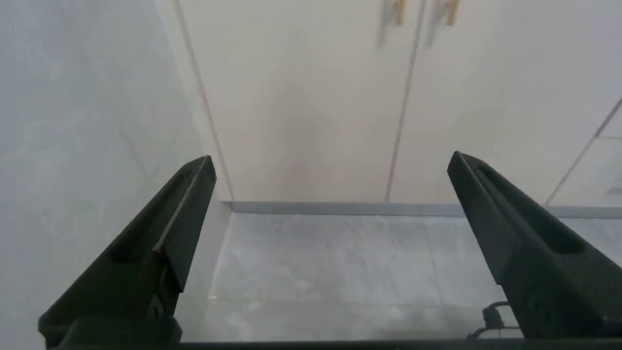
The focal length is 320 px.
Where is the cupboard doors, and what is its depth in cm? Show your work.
Location: (311, 87)
Endpoints: (209, 101), (402, 101)
Apparent size = 402 - 209 = 193 px
True size ≈ 36.3 cm
Distance = focal length · true size / apparent size = 320 · 36.3 / 193 = 60.2 cm
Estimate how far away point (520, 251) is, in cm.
9.0
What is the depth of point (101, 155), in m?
0.387
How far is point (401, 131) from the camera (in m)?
0.633
